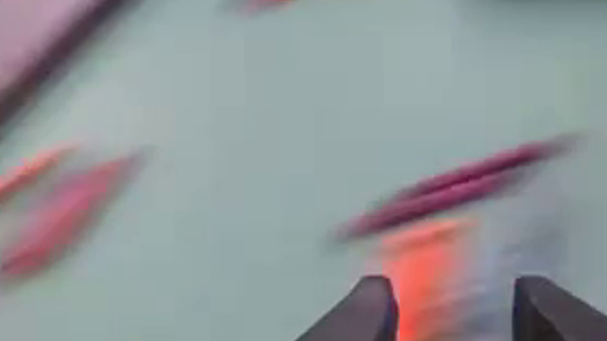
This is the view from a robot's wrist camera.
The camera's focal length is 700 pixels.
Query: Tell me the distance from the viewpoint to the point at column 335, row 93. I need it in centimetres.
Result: 45.4 centimetres.
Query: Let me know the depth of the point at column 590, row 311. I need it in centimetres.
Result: 8.7 centimetres or so.
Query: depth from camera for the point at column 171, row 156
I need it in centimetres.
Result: 45.9 centimetres, roughly.
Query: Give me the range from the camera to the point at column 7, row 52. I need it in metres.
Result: 2.987 metres, roughly.
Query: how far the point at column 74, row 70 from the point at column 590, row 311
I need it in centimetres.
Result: ~55.3 centimetres
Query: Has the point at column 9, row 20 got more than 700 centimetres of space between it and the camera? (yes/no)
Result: No.
